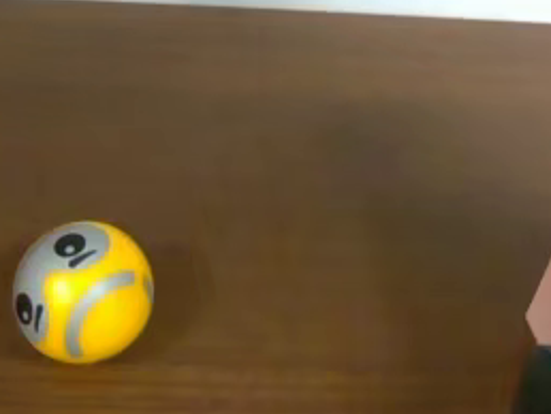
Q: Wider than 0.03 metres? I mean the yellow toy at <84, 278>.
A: yes
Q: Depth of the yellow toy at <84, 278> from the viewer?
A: about 10.8 inches
